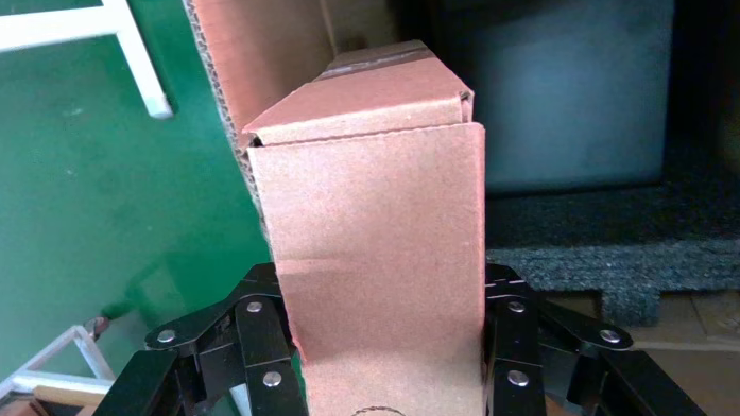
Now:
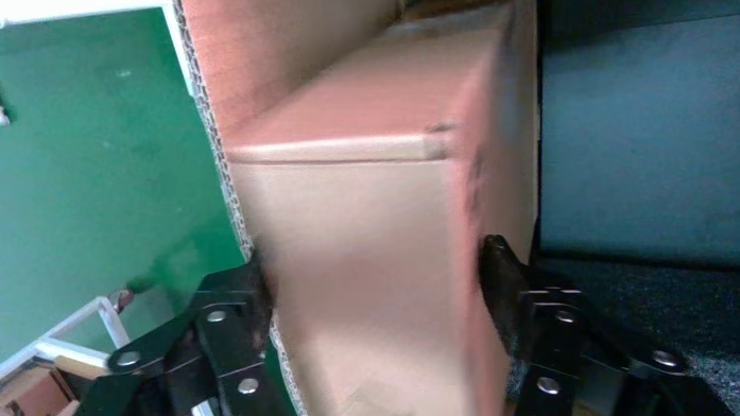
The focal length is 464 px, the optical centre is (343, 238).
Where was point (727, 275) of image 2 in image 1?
[608, 192]
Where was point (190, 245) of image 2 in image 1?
[161, 268]
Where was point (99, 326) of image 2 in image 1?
[76, 355]
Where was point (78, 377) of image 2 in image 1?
[59, 404]
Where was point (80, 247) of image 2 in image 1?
[48, 281]
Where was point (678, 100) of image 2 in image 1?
[547, 54]
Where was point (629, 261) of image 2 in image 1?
[536, 193]
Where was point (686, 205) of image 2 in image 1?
[569, 139]
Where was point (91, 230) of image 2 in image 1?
[59, 262]
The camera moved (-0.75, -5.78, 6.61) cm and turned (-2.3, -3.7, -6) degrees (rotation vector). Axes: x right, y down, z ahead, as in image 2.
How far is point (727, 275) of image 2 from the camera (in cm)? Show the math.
Same point in image 1: (608, 192)
Lens distortion: small
Without the rotation = (608, 192) rotated by (2.3, 3.7, 6) degrees = (655, 202)
Disparity in y = 202 - 275 = -73 px
Pixels from centre = 202 - 238 = -36 px
Depth = (focal length * move down - pixels from centre * move ahead) / disparity = (464 * (-5.78) - (-36) * 6.61) / (-73) = (-2681.92 - (-237.96)) / (-73) = -2443.96 / (-73) = 33.5 cm
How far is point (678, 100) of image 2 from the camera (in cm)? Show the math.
Same point in image 1: (547, 54)
Lens distortion: small
Without the rotation = (547, 54) rotated by (2.3, 3.7, 6) degrees = (608, 51)
Disparity in x = 608 - 678 = -70 px
Pixels from centre = 608 - 343 = 265 px
Depth = (focal length * move right - pixels from centre * move ahead) / disparity = (464 * (-0.75) - 265 * 6.61) / (-70) = (-348 - 1751.65) / (-70) = -2099.65 / (-70) = 30.0 cm
